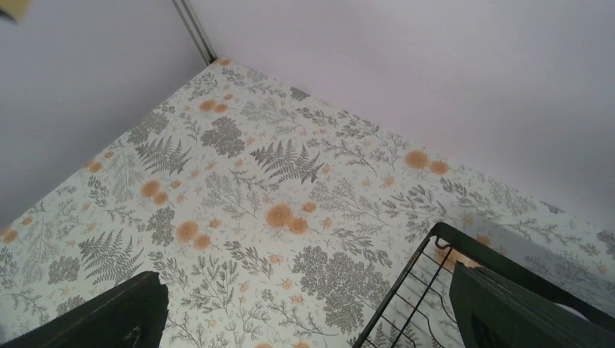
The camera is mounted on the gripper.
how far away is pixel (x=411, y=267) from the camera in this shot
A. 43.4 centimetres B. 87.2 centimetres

A

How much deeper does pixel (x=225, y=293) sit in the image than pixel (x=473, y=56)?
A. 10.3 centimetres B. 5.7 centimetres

A

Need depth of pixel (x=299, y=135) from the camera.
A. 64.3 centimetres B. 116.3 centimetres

A

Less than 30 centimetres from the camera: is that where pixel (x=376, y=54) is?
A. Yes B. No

B

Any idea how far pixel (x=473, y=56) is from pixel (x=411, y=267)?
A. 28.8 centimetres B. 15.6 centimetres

A

